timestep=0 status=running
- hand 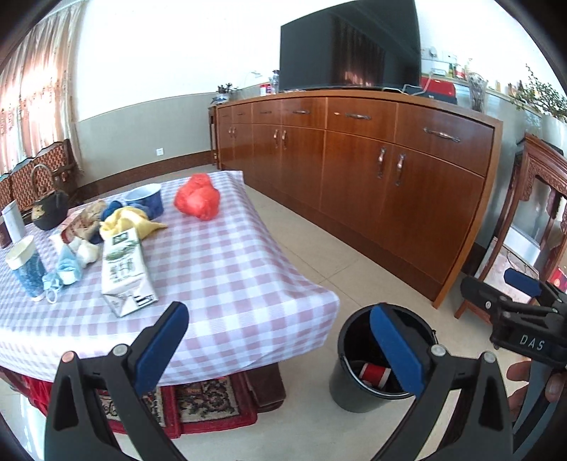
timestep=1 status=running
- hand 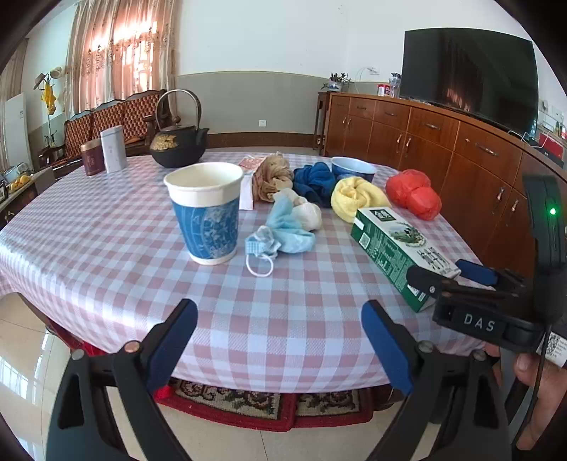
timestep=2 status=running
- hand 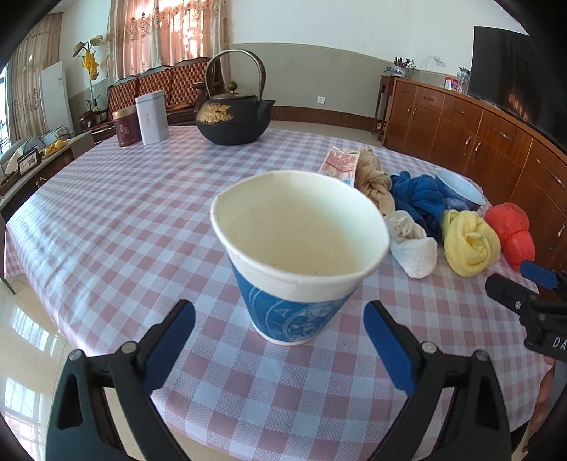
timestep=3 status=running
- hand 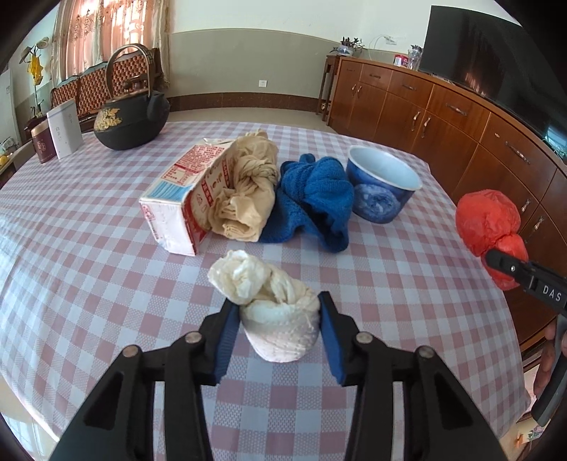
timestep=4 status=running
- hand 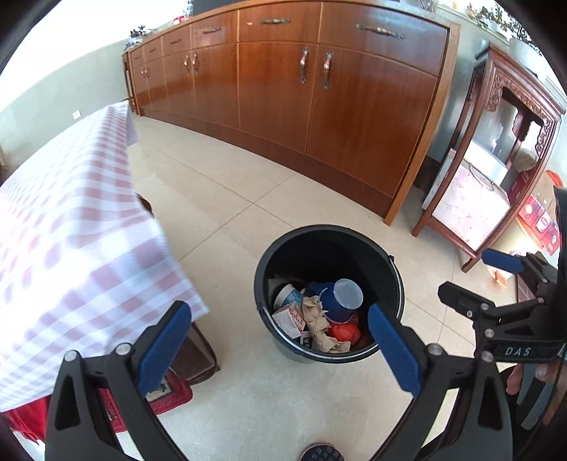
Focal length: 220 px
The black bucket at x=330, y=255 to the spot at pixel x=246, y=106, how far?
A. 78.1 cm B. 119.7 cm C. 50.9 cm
A
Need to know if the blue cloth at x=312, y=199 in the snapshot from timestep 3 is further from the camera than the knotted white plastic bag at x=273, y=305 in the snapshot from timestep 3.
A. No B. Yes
B
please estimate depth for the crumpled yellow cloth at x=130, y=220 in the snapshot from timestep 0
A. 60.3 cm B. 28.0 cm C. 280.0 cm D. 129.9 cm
B
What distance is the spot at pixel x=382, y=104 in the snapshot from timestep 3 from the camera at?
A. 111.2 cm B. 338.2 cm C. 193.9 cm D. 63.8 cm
A
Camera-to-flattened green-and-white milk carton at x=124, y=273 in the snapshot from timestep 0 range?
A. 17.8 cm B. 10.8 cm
A
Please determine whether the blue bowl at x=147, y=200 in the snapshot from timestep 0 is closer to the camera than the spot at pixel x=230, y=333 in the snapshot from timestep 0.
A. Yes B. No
B
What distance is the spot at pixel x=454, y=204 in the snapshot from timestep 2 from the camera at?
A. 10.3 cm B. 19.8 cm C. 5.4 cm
B
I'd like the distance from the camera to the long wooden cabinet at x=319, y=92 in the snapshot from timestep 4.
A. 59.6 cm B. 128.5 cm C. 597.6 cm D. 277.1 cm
A
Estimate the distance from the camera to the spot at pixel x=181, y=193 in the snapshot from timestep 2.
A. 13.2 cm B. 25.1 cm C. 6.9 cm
B
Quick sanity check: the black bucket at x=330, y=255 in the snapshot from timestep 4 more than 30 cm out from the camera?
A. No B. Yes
B
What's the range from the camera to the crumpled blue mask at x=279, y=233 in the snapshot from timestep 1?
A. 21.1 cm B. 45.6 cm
A
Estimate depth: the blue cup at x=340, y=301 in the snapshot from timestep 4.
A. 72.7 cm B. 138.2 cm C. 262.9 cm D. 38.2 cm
D
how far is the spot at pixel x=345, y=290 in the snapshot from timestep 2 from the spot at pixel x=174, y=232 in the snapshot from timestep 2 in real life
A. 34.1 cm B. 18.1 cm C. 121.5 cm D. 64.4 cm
B
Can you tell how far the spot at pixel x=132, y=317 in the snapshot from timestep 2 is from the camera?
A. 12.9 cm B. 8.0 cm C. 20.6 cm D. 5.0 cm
A
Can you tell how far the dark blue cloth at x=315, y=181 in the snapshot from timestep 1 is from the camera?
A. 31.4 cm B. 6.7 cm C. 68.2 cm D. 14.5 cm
A
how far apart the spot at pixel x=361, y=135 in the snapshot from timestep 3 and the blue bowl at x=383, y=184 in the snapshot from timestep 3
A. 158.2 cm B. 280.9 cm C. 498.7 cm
A
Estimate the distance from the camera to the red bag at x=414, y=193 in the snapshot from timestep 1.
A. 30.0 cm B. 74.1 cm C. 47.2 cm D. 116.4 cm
A
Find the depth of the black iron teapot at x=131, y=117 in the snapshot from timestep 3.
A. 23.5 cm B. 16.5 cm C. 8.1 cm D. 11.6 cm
A
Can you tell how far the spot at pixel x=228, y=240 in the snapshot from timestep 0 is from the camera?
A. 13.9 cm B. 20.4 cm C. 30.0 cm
C
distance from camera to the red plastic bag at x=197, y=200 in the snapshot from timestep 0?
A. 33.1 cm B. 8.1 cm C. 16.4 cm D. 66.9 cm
A
